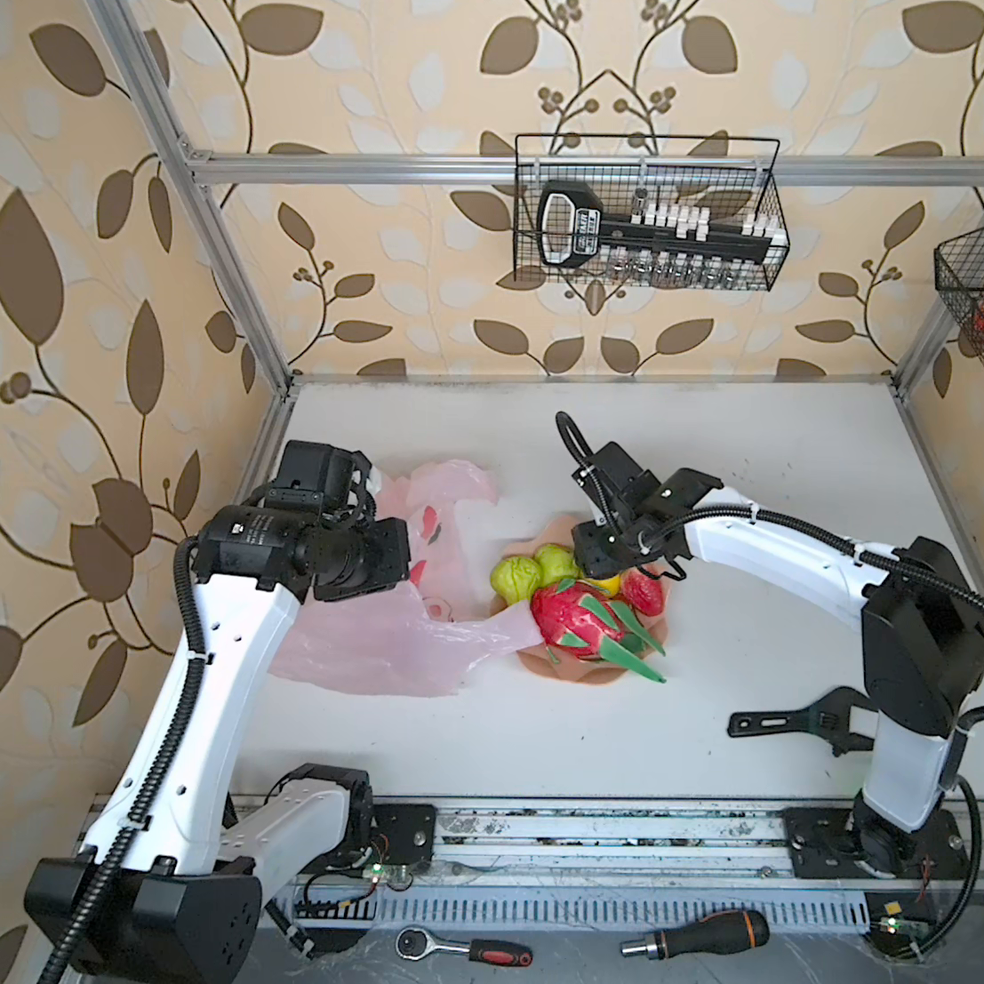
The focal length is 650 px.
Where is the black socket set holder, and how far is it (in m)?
(672, 244), 0.854 m
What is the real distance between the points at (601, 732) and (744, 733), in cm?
18.3
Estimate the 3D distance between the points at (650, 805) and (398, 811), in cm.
29.9
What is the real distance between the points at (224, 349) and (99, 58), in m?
0.423
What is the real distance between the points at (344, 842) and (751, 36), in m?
1.017
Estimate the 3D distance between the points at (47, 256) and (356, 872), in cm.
76.0
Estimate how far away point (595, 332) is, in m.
1.188
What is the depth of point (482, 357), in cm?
122.6
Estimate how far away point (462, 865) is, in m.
0.741
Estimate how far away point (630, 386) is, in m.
1.237
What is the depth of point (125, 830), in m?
0.381
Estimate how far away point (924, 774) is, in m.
0.571
